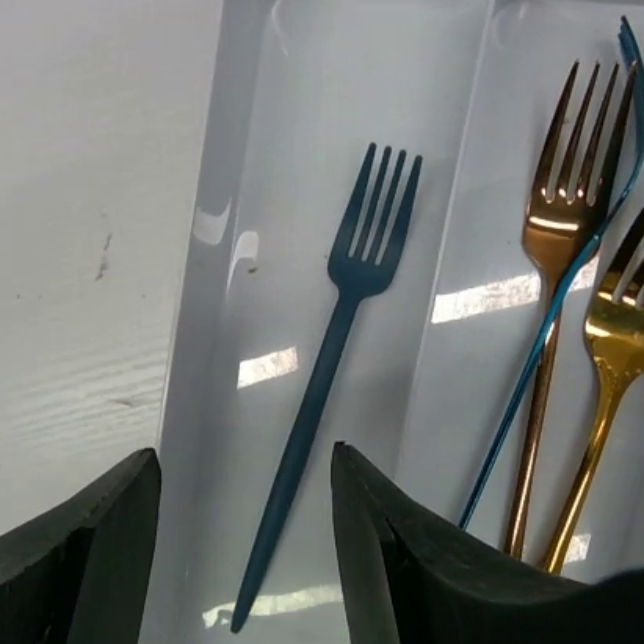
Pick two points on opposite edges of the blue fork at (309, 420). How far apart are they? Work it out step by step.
Real size ≈ 17.9 cm
Edge pixels: (240, 629), (399, 152)
Apparent size = √((399 - 240)² + (629 - 152)²) = 503 px
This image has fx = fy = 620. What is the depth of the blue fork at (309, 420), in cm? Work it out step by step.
Distance from the camera = focal length × real size / apparent size = 620 × 17.9 / 503 = 22.1 cm
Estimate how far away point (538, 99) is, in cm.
19.6
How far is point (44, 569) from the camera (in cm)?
7.8
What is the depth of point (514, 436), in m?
0.20
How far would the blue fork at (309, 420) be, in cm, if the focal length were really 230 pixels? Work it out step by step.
Distance from the camera = focal length × real size / apparent size = 230 × 17.9 / 503 = 8.2 cm
